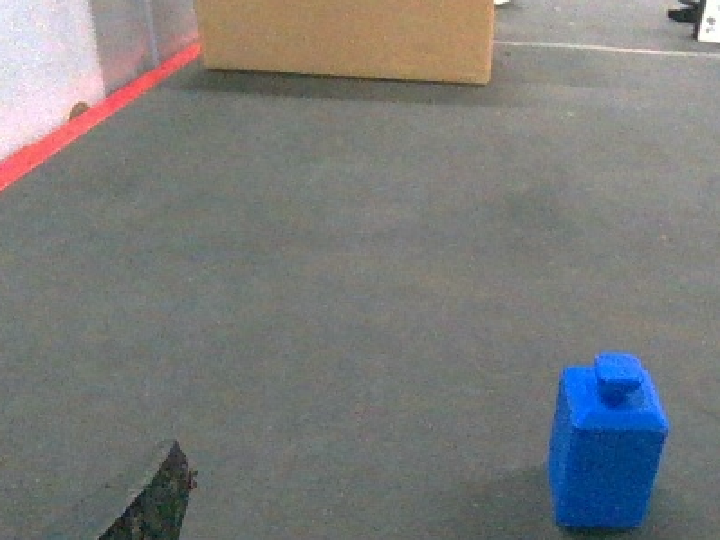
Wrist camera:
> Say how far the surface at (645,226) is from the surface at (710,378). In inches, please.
10.0 inches
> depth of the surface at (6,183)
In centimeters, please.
81.6 centimeters
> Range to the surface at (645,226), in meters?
0.686 meters
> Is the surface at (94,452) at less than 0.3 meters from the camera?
no
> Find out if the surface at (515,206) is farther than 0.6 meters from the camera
yes
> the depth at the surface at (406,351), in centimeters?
50.4 centimeters
